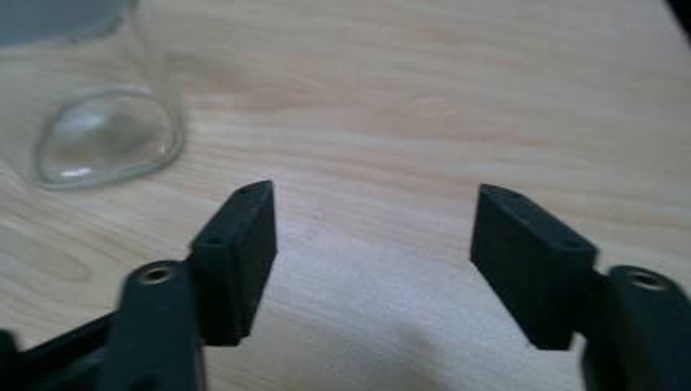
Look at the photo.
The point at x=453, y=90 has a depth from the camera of 223 millimetres.
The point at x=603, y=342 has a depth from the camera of 63 millimetres.
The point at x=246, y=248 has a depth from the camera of 75 millimetres.
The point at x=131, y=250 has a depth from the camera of 145 millimetres.
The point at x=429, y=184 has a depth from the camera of 174 millimetres.
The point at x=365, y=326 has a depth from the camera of 130 millimetres.
